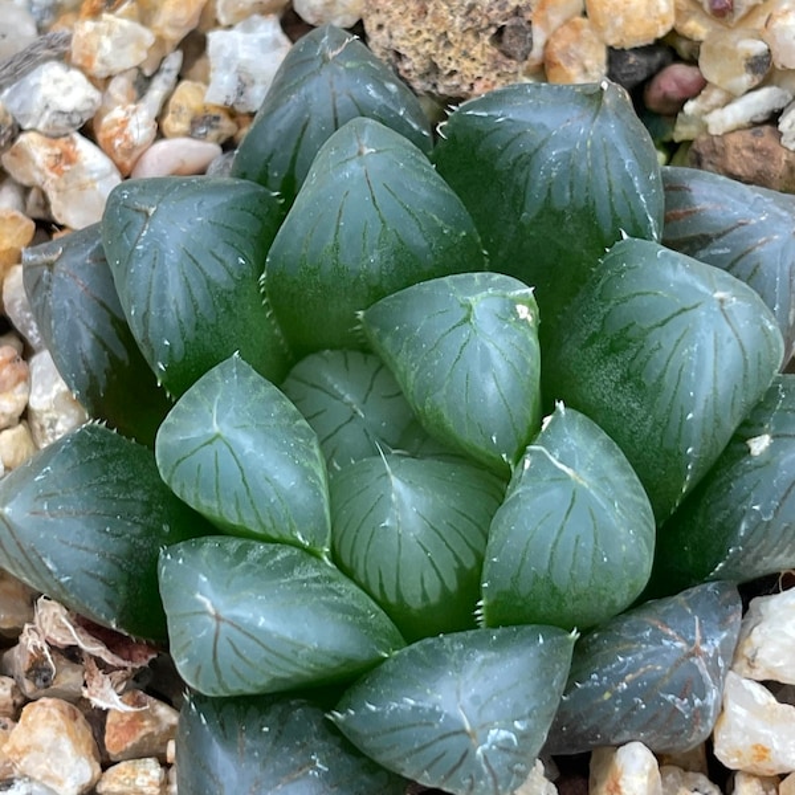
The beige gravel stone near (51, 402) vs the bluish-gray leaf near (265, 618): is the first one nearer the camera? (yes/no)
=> No
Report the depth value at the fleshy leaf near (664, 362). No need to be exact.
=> Roughly 12 cm.
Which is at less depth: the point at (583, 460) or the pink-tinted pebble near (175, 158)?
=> Pretty sure it's the point at (583, 460).
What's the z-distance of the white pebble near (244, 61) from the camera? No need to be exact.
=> It's 15 cm away.
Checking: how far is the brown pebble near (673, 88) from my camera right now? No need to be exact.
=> 15 cm or so.
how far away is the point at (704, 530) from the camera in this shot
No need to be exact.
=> Its depth is about 12 cm.
